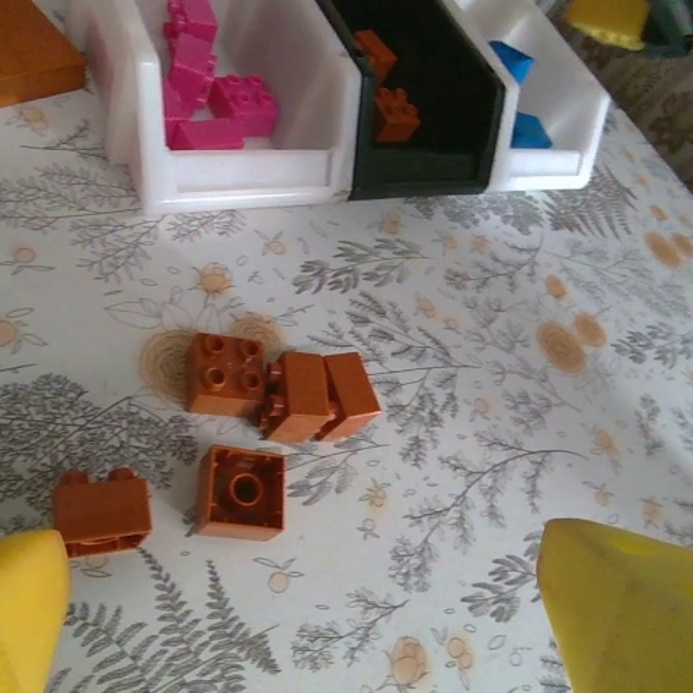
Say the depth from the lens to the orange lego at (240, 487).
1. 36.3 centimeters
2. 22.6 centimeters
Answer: 2
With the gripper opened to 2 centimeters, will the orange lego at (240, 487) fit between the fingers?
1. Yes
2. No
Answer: 2
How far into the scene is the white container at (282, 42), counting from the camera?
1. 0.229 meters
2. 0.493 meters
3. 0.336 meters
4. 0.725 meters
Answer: 3
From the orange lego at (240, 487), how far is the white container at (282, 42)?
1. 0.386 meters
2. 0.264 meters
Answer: 2
